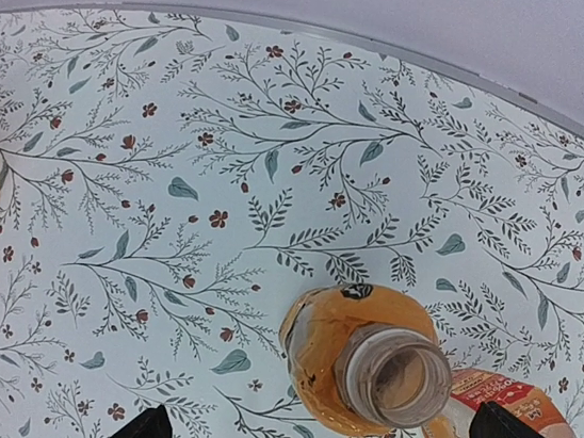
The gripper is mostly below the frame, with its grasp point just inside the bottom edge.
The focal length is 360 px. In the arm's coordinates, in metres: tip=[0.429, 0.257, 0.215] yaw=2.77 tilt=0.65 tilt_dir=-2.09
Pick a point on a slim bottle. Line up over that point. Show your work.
Slim bottle: at (372, 374)
Where the gripper would land: (312, 408)
Offset right in the picture ≈ 0.015 m
Offset up in the picture ≈ 0.017 m
Picture right, in the arm's axes = (cos(yaw), sin(yaw)) = (cos(2.77), sin(2.77)) = (-0.932, 0.363)
Picture up, in the arm's axes = (-sin(yaw), cos(yaw)) = (-0.363, -0.932)
Move = offset right × picture right + offset up × picture up = 0.015 × (-0.932, 0.363) + 0.017 × (-0.363, -0.932) = (-0.020, -0.010) m
Goal = tip + move = (0.429, 0.257) + (-0.020, -0.010) = (0.409, 0.247) m
Distance to move = √((-0.020)² + (-0.010)²) = 0.022 m
Lined up to begin with (within 0.02 m)? 0.022 ≥ 0.02, so no
